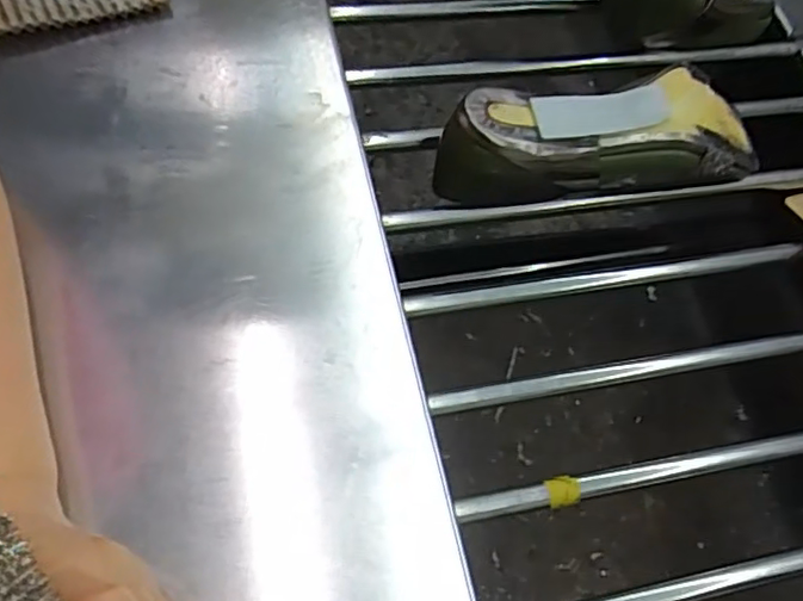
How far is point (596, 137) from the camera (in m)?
0.44
